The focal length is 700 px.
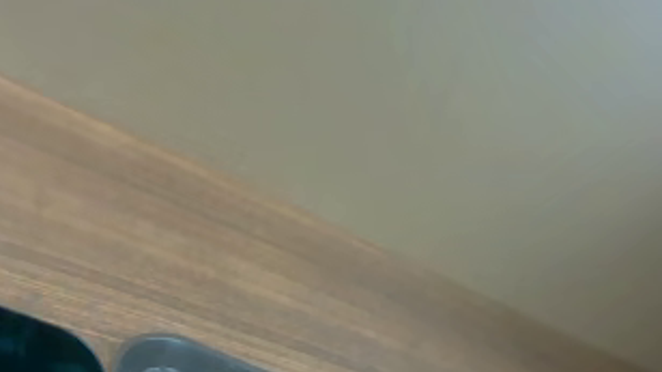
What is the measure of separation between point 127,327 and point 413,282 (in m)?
0.391

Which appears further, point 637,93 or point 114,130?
point 637,93

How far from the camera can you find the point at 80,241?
428 mm

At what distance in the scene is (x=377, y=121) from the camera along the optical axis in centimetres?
66.9

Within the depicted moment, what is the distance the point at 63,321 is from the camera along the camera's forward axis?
0.358m

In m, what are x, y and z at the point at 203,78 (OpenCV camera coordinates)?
(-0.111, -0.092, 0.600)

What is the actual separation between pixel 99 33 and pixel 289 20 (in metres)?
0.156

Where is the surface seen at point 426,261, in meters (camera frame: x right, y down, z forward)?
(0.103, 0.084, 0.780)

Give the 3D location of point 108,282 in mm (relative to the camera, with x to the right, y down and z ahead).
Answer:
(-136, 59, 411)

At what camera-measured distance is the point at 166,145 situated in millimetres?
623

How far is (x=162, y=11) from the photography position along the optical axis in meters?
0.561

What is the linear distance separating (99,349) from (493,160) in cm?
48.1

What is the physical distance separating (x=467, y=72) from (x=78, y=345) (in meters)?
0.474

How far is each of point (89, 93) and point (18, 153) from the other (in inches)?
4.84

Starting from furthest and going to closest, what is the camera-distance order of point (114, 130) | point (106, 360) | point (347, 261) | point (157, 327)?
1. point (347, 261)
2. point (114, 130)
3. point (157, 327)
4. point (106, 360)

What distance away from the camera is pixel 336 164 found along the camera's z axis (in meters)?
0.683

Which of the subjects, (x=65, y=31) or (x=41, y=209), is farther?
(x=65, y=31)

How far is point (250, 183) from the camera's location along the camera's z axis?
66.8cm

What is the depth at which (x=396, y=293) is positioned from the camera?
677mm

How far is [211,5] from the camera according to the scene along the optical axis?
57.0 cm

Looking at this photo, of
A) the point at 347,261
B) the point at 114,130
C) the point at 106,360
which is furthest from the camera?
the point at 347,261

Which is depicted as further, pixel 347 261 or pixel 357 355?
pixel 347 261

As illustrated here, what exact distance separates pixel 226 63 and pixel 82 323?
0.296 m
